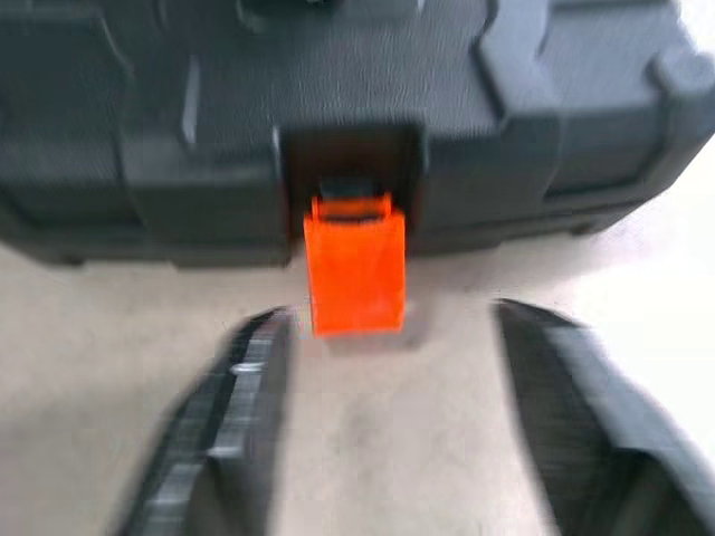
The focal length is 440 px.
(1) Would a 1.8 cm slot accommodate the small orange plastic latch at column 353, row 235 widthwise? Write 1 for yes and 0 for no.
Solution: 0
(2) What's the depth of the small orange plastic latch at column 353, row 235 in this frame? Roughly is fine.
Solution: 12 cm.
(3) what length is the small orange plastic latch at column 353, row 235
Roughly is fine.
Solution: 4 cm.
